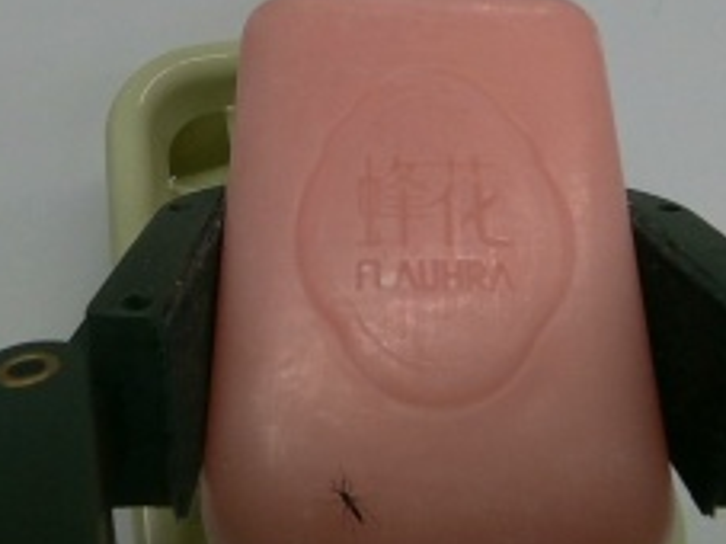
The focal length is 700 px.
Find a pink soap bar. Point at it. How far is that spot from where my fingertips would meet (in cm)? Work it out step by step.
Where the fingertips would meet: pixel (401, 245), depth ≈ 11.4 cm
Pink soap bar: pixel (439, 449), depth ≈ 7.3 cm
Ahead = object depth - fingertip depth = 7.3 - 11.4 = -4.1 cm
Right of the fingertips ≈ 0.1 cm
Down from the fingertips ≈ 1.9 cm
Straight-line distance = √(ahead² + right² + down²) = √((-4.1)² + 0.1² + 1.9²) = 4.5 cm
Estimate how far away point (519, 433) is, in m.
0.07
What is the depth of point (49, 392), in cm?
6.3
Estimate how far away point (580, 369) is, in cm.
7.6
